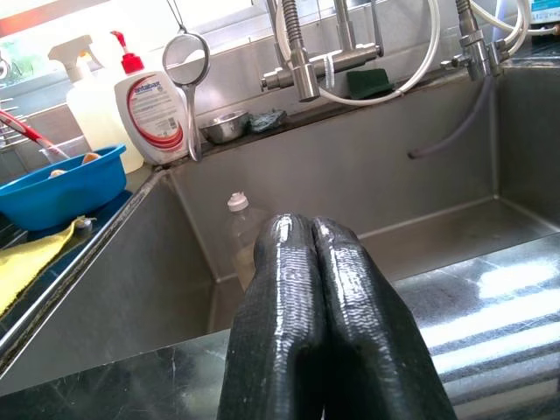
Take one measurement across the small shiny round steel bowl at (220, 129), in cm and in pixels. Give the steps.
True span ≈ 7.1 cm
Opposite edges: (205, 135), (248, 121)
Span in pixels = √((248 - 205)² + (135 - 121)²) = 45 px
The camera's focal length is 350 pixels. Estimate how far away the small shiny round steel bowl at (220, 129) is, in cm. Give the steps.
Depth = focal length × true span / span in pixels = 350 × 7.1 / 45 = 55.2 cm
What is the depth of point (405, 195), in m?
0.60
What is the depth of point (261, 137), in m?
0.55
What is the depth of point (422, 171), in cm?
59.0
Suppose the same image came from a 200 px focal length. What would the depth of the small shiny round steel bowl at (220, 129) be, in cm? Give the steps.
Depth = focal length × true span / span in pixels = 200 × 7.1 / 45 = 31.6 cm
